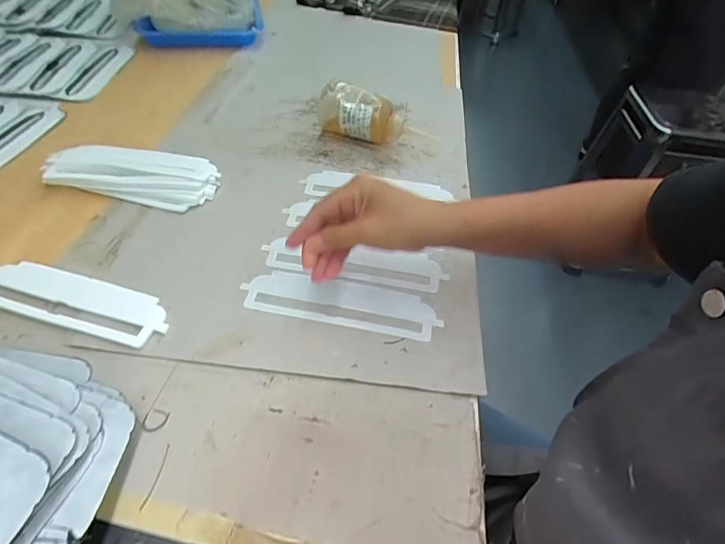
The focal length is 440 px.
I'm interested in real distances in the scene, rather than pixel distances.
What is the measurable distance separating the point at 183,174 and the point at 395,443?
1.234 feet

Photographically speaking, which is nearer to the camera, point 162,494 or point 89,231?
point 162,494

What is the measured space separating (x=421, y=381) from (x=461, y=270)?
135 mm

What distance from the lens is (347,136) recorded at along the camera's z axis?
595 millimetres

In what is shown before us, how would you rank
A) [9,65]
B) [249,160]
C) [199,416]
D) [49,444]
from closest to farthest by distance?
[49,444] → [199,416] → [249,160] → [9,65]

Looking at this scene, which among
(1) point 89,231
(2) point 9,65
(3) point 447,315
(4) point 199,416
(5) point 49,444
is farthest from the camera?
(2) point 9,65

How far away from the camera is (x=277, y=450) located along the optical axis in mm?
333

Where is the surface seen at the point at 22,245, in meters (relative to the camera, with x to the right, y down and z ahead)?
(-0.344, -0.027, 0.448)

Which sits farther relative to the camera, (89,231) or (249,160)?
(249,160)

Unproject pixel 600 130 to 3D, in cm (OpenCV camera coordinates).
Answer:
(71.1, -42.2, 132.4)

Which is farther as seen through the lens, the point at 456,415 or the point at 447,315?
the point at 447,315

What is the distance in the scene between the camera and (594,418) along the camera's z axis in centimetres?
30.3

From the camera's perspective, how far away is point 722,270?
0.236 metres

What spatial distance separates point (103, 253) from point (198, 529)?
291 mm

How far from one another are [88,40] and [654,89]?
1273mm

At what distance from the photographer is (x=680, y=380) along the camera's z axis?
9.47 inches

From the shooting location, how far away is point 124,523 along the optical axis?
11.68 inches

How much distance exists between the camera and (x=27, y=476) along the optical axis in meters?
0.260

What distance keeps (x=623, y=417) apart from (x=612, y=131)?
4.025ft

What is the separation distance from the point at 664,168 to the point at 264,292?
1.121m

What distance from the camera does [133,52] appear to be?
75.1 cm

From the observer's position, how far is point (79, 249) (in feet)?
1.472

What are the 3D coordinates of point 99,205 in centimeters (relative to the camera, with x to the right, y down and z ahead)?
(-29.5, -7.5, 49.7)
